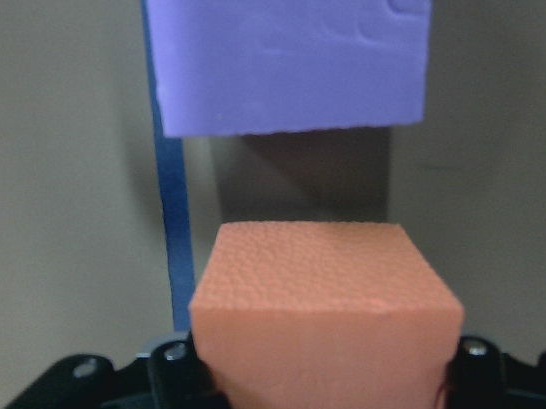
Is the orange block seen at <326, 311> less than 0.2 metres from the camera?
yep
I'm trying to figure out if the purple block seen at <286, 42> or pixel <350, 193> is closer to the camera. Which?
the purple block seen at <286, 42>
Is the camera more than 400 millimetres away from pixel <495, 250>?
nope
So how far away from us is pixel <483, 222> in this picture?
about 17.4 centimetres
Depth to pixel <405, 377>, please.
about 8.9 centimetres
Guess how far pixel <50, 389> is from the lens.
about 9.7 centimetres
